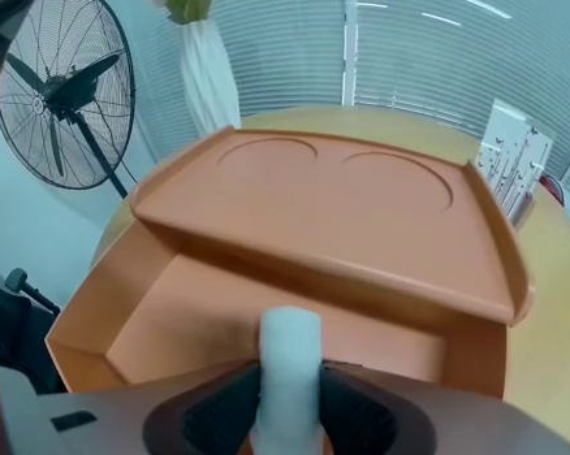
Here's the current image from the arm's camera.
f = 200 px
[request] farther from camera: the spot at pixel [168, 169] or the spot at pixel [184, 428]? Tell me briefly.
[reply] The spot at pixel [168, 169] is further.
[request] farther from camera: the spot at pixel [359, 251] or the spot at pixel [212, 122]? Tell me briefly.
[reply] The spot at pixel [212, 122] is further.
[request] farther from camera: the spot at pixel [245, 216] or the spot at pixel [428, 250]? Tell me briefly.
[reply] The spot at pixel [245, 216] is further.
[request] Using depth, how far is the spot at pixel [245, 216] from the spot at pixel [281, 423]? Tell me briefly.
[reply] Around 4.6in, point to point.
